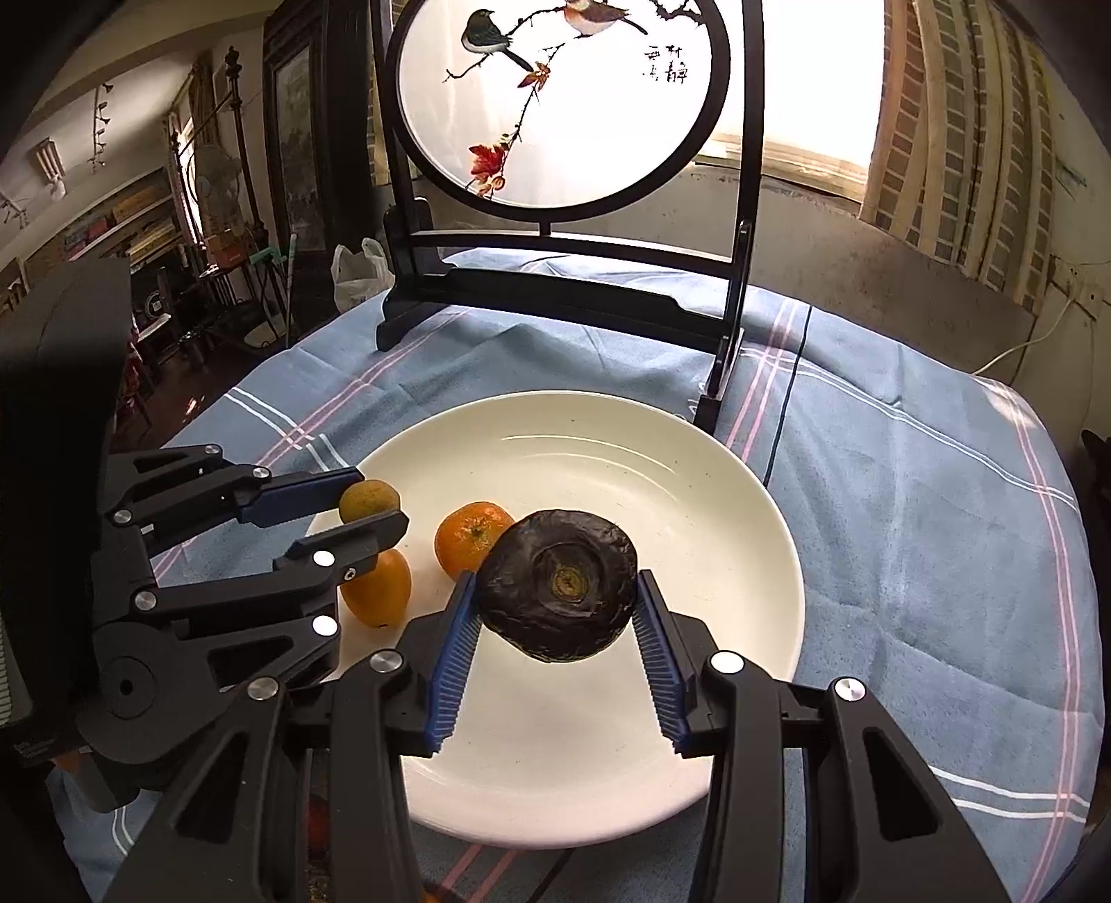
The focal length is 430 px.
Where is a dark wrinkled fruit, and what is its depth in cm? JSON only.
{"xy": [557, 581], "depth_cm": 10.8}
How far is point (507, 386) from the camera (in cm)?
35.3
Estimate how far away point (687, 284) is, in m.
0.475
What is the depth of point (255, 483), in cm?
13.4
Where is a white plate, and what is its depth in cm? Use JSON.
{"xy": [557, 754], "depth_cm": 15.1}
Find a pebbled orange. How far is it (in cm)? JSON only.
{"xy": [469, 531], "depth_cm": 19.9}
